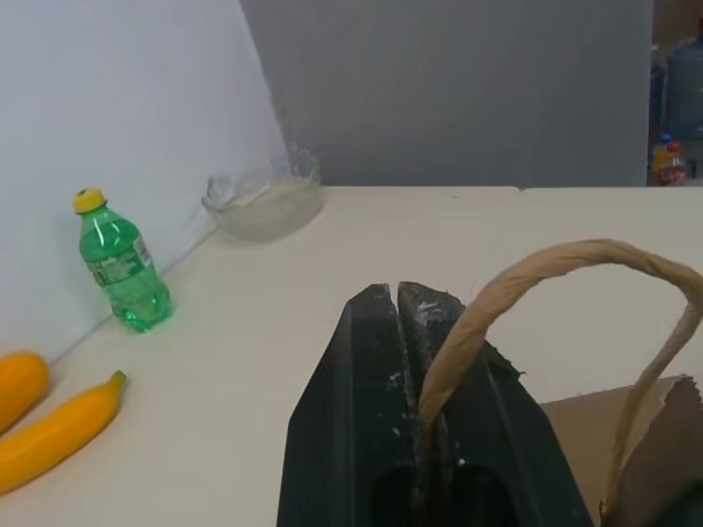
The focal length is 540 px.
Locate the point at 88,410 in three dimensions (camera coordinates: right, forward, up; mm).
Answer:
(-229, 465, -128)

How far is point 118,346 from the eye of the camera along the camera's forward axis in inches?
23.16

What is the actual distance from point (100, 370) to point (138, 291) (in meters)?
0.091

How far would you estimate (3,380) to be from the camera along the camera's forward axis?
0.502 m

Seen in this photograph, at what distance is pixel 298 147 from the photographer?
886 millimetres

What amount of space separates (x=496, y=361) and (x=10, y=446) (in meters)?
0.497

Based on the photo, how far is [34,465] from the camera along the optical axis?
0.439m

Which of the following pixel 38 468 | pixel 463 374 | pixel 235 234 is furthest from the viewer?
pixel 235 234

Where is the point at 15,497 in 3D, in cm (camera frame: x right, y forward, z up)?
(-27.2, 43.2, -19.0)

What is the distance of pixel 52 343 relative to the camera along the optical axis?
0.586m

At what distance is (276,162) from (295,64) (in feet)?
0.509

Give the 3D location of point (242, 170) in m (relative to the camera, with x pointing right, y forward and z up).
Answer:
(-0.168, 0.822, 0.144)

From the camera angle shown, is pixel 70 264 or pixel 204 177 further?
pixel 204 177

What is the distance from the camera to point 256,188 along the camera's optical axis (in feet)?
2.670

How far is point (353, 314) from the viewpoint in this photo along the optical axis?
81mm

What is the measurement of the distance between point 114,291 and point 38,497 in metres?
0.216

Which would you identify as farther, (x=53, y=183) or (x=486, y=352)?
(x=53, y=183)

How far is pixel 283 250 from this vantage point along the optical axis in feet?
2.233

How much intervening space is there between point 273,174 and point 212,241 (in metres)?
0.152

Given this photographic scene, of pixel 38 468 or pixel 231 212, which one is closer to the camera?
pixel 38 468

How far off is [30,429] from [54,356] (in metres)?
0.157

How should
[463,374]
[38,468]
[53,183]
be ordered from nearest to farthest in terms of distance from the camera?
[463,374] → [38,468] → [53,183]

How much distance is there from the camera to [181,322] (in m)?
0.598
